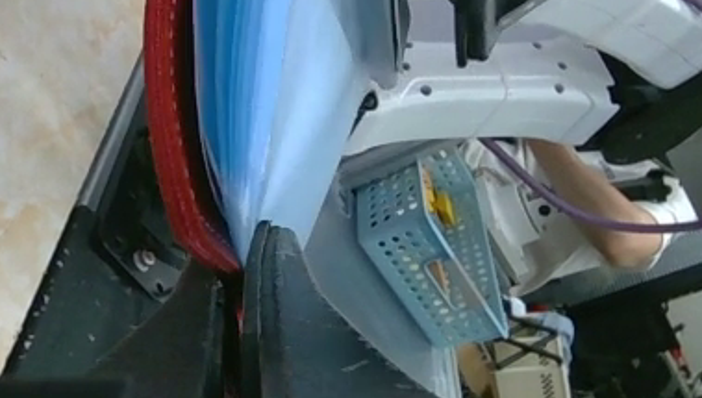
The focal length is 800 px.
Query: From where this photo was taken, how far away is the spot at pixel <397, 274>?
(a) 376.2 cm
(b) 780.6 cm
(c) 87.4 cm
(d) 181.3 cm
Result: c
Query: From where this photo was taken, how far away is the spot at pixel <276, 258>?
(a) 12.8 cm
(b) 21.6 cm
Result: a
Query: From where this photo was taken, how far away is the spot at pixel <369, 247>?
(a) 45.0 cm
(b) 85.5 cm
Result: b
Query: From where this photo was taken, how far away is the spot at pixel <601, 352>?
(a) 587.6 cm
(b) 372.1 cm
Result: a
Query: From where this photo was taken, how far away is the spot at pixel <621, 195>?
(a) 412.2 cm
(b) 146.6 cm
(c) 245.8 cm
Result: b
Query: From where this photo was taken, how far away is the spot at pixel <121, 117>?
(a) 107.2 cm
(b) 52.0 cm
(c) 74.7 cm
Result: b
